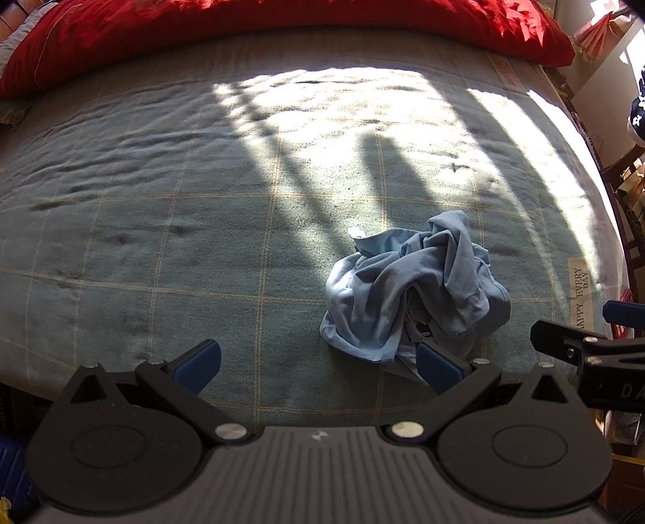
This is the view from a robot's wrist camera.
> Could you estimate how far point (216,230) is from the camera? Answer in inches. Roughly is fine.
16 inches.
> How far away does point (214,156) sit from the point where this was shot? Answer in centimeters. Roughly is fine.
45 centimeters.
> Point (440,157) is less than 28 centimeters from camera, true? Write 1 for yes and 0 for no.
0
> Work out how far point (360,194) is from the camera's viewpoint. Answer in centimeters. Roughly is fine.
43 centimeters.
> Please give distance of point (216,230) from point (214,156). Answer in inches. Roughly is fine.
5 inches.
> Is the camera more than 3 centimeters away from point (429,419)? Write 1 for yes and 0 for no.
1
